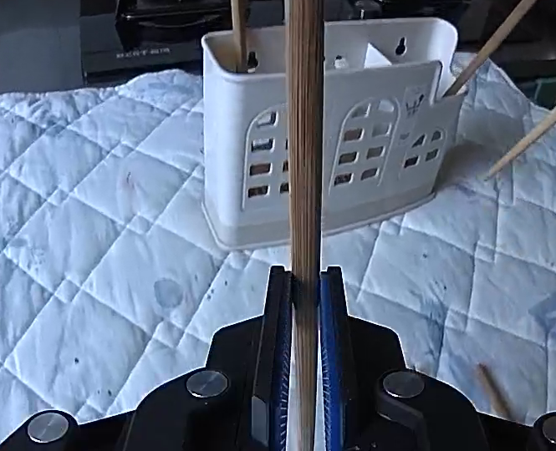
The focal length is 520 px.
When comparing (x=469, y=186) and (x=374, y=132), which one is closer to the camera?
(x=374, y=132)

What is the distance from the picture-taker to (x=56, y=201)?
392mm

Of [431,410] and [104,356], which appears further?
[104,356]

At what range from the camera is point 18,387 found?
0.909ft

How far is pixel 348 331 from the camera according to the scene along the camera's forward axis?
0.101 m

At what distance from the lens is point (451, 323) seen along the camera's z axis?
13.42 inches

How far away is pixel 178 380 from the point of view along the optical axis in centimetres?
8.4

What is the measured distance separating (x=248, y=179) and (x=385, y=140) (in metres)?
0.099

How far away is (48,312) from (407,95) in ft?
0.917

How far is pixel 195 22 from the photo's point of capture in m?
0.696

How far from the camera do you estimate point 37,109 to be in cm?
46.9

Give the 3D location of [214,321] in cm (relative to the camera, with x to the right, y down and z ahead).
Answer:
(-4.1, 6.2, 32.6)

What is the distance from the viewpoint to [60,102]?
482mm

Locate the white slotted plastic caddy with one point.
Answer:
(334,130)

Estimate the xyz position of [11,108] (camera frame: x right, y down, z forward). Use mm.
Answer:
(-275, -110, 469)

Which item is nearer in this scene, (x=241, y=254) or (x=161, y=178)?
(x=241, y=254)

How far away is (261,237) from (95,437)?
0.972ft

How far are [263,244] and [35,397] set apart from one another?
7.60 inches
